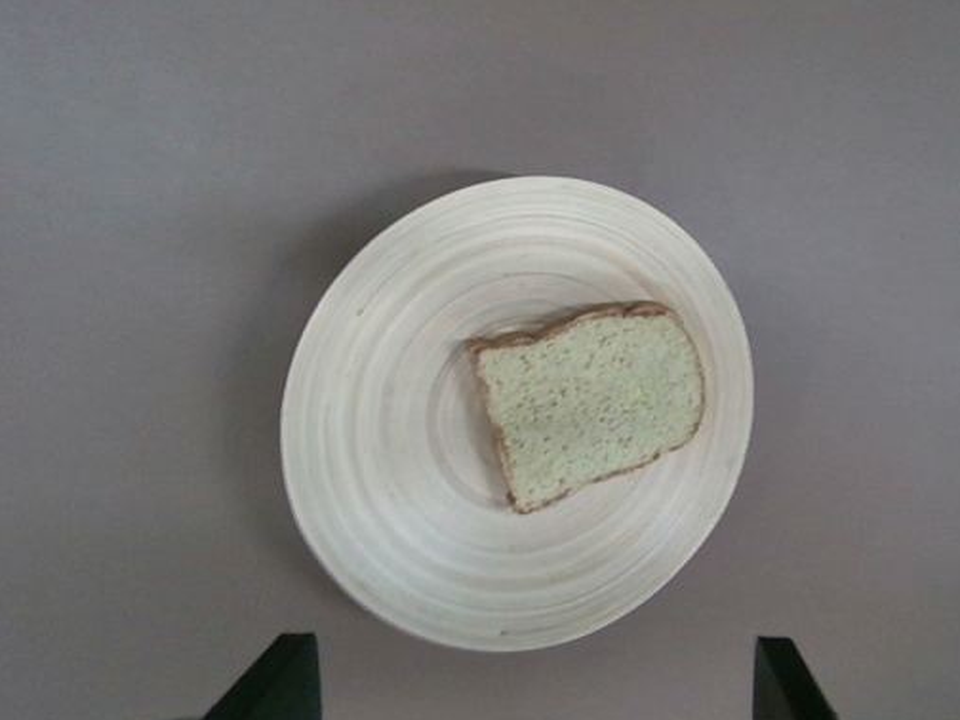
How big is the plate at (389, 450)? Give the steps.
Physical span ≈ 30.7 cm
Edges: (517, 178), (517, 648)
Apparent span = 648 − 178 = 470 px
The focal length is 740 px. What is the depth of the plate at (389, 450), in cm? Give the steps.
Distance = focal length × physical span / apparent span = 740 × 30.7 / 470 = 48.3 cm
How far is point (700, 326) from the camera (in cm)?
50.0
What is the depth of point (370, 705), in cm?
51.0
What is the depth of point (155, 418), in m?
0.41
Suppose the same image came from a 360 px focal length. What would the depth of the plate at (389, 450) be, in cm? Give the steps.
Distance = focal length × physical span / apparent span = 360 × 30.7 / 470 = 23.5 cm
